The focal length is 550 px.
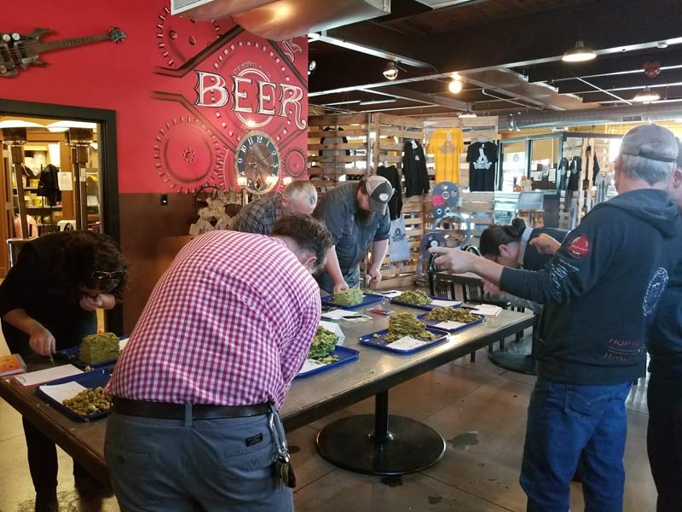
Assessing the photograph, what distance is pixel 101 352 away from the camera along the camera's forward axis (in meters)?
2.36

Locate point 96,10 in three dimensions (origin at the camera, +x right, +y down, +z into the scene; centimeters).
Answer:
(-191, -191, 427)

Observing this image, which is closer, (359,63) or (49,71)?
(49,71)

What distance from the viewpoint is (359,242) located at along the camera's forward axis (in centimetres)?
434

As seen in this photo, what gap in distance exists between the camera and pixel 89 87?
14.1 ft

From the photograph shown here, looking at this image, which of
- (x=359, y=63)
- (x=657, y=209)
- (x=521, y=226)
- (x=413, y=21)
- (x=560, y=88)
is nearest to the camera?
(x=657, y=209)

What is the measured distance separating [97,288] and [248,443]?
125cm

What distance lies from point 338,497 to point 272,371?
179 centimetres

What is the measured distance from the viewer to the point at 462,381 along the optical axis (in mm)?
4738

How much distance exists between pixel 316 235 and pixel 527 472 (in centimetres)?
121

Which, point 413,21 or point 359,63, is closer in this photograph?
point 413,21

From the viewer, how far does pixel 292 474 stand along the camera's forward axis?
1.54m

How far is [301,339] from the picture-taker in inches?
63.7

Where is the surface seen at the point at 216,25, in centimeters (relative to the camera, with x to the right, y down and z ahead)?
(-115, -213, 504)

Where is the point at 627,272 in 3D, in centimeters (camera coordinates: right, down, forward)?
(99, 6, 189)

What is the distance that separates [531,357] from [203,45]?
4.10 metres

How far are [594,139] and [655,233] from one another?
38.1 ft

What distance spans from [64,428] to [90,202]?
828 cm

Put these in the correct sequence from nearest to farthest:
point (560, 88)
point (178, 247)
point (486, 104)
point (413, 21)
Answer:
point (178, 247), point (413, 21), point (560, 88), point (486, 104)

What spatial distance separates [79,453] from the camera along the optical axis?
164cm

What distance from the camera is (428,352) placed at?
8.31 feet

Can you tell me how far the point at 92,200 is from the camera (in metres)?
9.23
